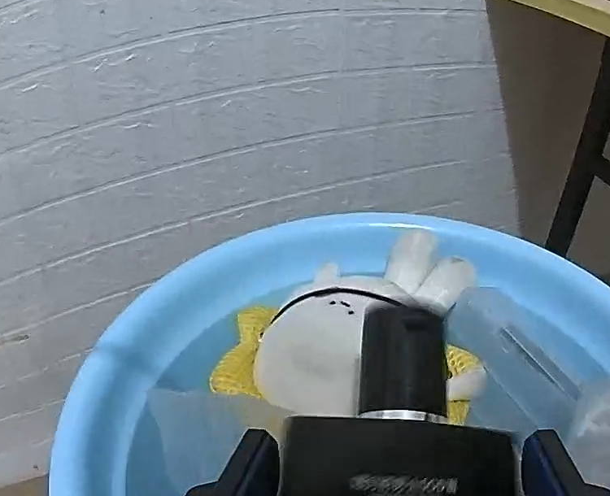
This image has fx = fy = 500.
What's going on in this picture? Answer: A black gripper device is held over a light blue round tub containing a white glove-like item, yellow mesh-like material and clear plastic, with a pale brick-patterned wall behind.
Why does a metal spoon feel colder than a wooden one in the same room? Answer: Metal conducts heat away from your hand faster than wood does.
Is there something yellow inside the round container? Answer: Yes, a yellow mesh-like item is partly visible in it.
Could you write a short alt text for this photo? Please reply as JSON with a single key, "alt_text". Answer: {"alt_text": "A gripper camera's view into a round tub holding a white glove-like item, something yellow and mesh-like, and clear plastic, beside a brick-patterned wall."}
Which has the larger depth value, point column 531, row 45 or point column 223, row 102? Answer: point column 531, row 45
